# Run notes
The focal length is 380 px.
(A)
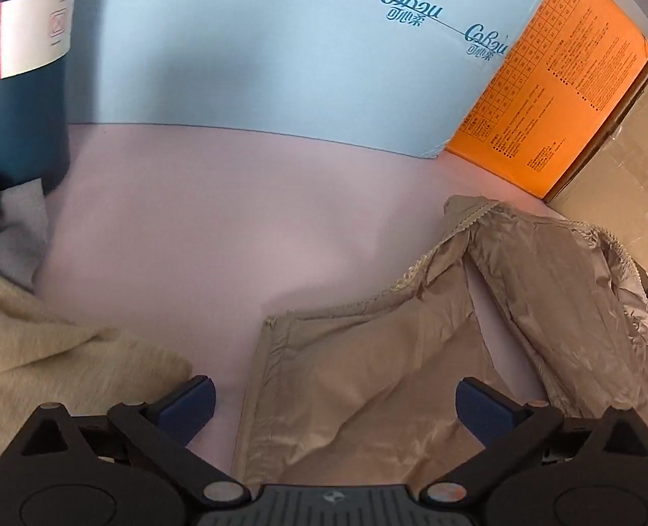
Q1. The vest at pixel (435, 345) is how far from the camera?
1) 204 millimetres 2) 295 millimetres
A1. 1)

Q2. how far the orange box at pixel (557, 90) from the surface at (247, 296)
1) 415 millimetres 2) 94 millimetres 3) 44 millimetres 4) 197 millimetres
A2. 1)

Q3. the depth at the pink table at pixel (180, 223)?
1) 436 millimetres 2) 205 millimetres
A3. 2)

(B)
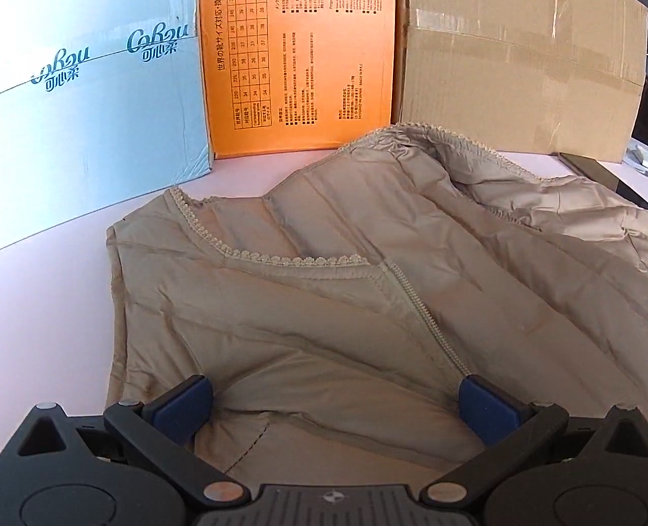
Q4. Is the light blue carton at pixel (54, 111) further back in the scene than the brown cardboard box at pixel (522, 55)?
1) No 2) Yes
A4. 1)

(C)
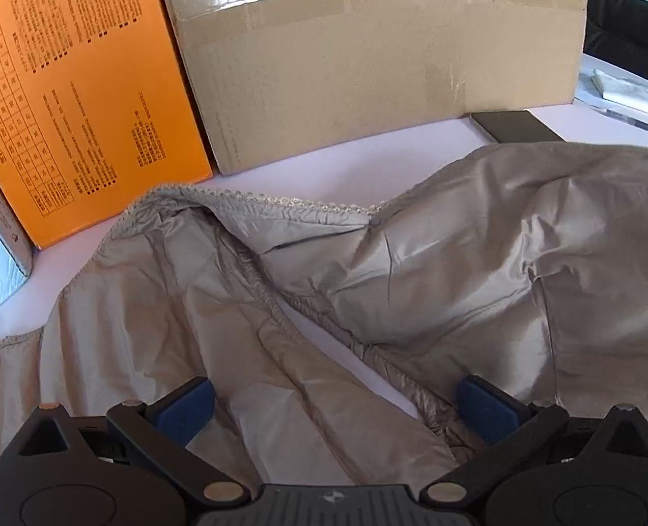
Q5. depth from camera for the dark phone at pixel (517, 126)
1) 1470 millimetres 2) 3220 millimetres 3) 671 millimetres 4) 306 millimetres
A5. 4)

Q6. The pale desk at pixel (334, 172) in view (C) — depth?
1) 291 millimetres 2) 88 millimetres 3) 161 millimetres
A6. 1)

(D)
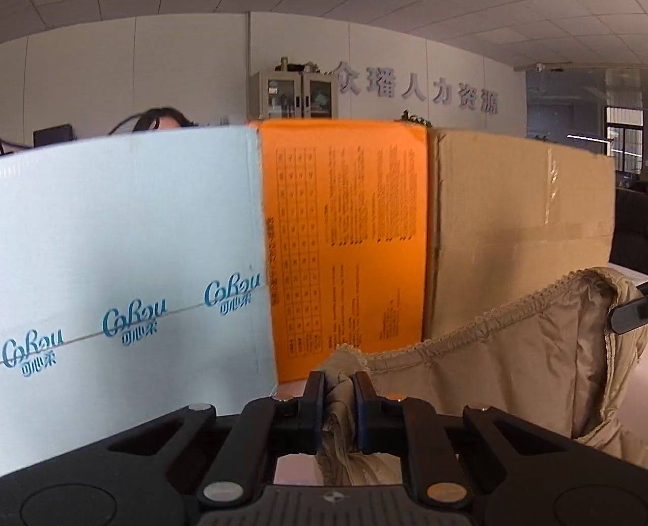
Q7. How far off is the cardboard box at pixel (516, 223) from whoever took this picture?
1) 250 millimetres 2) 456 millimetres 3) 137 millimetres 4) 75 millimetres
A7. 2)

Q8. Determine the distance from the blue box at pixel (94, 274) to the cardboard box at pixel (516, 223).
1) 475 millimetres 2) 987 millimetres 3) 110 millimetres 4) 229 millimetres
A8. 1)

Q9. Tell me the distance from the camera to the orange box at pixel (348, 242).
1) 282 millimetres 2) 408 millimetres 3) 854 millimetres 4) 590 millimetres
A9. 2)

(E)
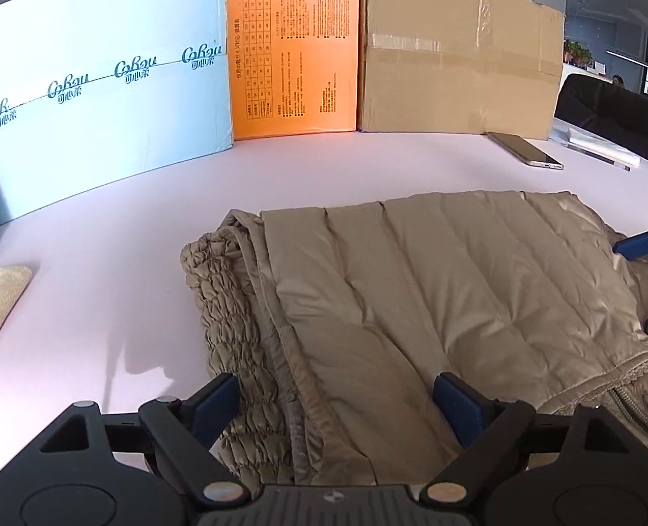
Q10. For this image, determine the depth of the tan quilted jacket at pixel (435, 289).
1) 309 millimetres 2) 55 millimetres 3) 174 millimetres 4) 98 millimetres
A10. 3)

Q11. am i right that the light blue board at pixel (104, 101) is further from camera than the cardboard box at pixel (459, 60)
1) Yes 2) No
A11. 2)

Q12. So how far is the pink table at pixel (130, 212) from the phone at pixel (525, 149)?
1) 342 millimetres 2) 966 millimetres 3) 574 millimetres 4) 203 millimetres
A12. 3)

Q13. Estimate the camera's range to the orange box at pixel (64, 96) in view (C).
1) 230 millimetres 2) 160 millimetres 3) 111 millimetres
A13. 1)

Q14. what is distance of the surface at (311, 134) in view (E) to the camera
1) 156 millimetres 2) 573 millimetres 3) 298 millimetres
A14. 2)

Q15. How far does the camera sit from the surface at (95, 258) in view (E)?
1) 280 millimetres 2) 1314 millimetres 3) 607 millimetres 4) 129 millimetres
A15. 1)

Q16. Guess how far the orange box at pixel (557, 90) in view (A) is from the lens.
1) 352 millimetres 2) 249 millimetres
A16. 1)

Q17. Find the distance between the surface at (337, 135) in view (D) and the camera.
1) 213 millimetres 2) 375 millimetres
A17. 2)

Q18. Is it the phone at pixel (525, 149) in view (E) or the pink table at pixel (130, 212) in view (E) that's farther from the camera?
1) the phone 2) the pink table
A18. 1)

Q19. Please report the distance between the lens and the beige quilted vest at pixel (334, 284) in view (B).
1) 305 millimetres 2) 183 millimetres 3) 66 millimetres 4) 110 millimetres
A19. 2)

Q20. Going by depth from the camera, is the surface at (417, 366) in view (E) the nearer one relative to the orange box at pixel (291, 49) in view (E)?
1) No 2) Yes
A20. 2)

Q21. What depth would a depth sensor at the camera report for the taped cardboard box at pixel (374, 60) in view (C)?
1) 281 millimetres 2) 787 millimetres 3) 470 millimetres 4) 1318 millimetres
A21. 1)

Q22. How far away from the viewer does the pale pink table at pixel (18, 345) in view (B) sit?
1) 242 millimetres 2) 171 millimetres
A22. 2)

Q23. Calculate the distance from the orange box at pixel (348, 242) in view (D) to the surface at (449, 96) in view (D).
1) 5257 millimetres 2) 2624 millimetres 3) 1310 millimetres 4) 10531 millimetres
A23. 1)

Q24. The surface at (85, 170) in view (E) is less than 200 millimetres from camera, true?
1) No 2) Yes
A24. 1)

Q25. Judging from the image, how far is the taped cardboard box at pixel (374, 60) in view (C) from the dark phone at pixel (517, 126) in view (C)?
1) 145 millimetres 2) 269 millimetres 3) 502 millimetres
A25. 1)

